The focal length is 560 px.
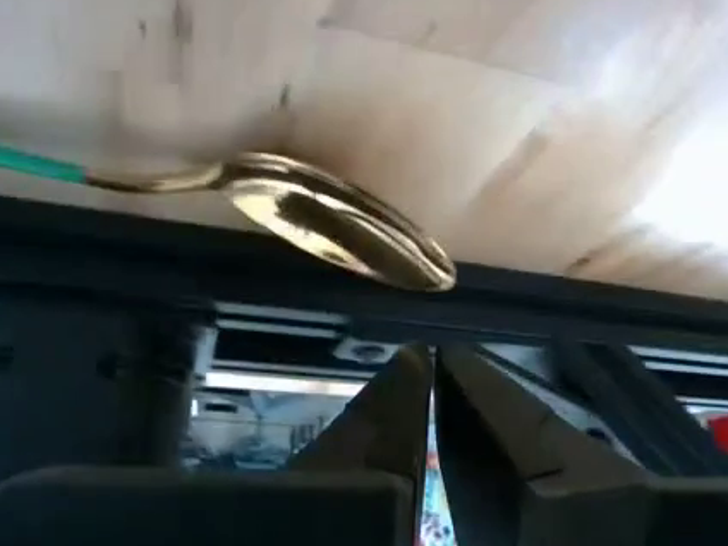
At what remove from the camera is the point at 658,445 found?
15.6 centimetres

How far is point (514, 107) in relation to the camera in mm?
110

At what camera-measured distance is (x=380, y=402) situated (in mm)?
76

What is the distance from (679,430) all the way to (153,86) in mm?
161

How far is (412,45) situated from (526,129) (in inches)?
1.34

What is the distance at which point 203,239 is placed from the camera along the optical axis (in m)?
0.14

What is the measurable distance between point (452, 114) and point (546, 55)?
21 millimetres

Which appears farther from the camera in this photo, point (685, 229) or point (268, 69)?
point (685, 229)

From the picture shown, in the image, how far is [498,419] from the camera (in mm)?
70

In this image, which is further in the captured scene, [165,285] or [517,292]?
[517,292]

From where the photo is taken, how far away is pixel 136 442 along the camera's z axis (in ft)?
0.39

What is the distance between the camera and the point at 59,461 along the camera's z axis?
0.11m

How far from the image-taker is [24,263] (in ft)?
0.43

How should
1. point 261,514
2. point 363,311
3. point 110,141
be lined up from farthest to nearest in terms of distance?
point 363,311, point 110,141, point 261,514

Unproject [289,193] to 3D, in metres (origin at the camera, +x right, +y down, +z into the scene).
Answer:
(-0.016, -0.017, 0.118)

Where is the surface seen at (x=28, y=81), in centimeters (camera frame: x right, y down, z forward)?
(-6.1, -3.5, 10.2)

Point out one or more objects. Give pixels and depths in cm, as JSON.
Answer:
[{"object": "green-handled spoon", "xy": [285, 215], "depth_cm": 12.4}]

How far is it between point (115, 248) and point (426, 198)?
0.08 metres
